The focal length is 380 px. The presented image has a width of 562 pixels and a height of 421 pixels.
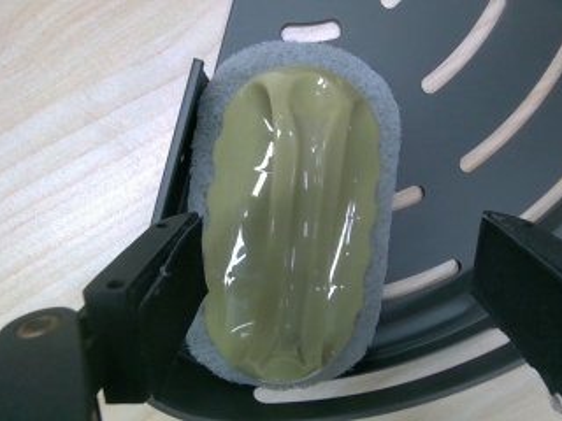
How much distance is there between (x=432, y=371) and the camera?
184 mm

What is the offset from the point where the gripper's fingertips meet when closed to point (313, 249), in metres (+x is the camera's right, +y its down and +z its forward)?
(-0.005, 0.006, 0.017)

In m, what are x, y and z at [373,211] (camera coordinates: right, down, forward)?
(0.034, 0.000, 0.140)

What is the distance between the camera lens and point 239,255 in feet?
0.438

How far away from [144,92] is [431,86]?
125 millimetres

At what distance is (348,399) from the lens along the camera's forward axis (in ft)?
0.495

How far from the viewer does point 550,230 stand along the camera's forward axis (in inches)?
6.99

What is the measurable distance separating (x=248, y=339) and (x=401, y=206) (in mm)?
90

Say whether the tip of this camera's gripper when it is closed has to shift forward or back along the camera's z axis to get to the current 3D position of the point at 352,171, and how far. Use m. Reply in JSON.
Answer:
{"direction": "forward", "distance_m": 0.021}

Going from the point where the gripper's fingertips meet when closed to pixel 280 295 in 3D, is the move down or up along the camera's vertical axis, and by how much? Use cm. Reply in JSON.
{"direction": "down", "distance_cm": 2.2}

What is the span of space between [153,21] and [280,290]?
0.120 m

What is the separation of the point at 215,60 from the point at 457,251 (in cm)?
14.0

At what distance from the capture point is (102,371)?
2.67 inches

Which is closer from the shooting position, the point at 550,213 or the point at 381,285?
the point at 381,285

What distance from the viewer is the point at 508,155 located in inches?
6.79

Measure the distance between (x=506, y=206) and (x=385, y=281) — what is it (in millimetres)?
68

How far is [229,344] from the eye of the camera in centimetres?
13.6

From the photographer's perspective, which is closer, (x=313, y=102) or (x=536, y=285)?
(x=536, y=285)

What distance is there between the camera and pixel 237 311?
0.135 metres

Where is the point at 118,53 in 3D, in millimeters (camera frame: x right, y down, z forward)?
(-67, -65, 160)

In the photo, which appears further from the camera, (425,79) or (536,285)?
(425,79)

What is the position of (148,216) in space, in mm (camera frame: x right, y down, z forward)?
(-57, 3, 169)

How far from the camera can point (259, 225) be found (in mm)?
131

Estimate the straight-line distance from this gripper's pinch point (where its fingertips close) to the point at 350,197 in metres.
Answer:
0.027

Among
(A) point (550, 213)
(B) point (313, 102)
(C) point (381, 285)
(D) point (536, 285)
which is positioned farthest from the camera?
(A) point (550, 213)

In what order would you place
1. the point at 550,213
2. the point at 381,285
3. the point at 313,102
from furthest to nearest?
1. the point at 550,213
2. the point at 381,285
3. the point at 313,102
